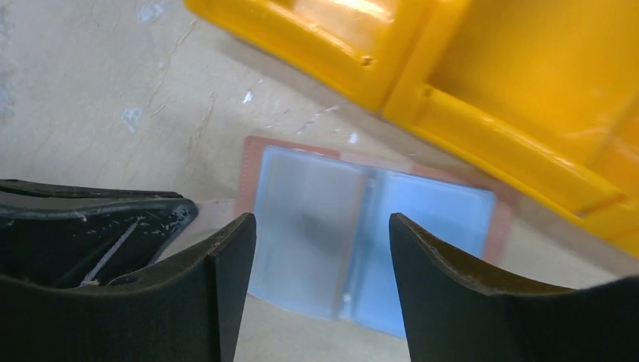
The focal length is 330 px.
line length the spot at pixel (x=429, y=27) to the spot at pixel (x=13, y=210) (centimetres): 16.0
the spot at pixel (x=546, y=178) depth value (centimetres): 14.6
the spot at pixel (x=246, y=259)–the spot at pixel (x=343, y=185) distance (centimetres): 8.7
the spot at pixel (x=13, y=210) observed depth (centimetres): 11.3
